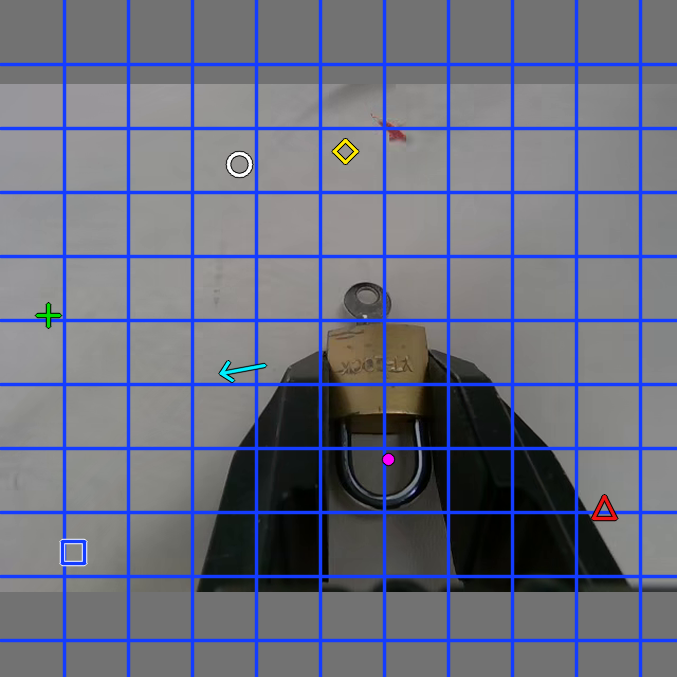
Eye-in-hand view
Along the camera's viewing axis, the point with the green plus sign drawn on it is 10.5 centimeters out.
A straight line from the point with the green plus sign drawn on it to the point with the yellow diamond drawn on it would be 10.4 centimeters long.
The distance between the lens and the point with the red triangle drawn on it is 8.0 centimeters.
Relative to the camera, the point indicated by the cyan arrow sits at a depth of 9.6 centimeters.
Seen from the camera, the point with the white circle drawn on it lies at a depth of 13.8 centimeters.
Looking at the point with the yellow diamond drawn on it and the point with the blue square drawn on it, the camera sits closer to the point with the blue square drawn on it.
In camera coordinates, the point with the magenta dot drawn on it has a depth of 9.4 centimeters.
